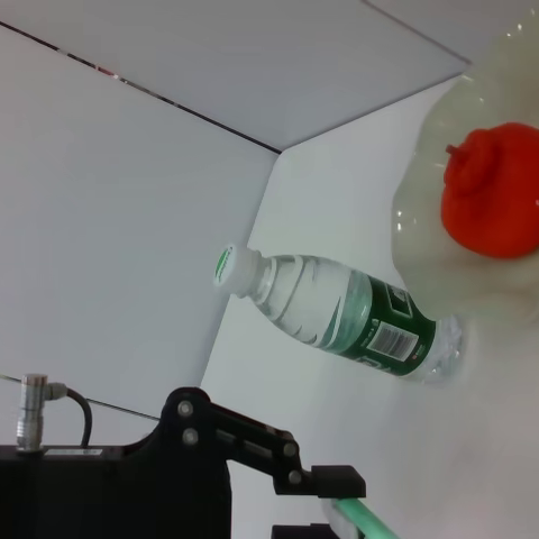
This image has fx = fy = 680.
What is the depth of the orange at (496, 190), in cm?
42.7
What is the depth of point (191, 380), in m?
0.928
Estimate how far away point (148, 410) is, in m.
0.909
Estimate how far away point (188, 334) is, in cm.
92.6
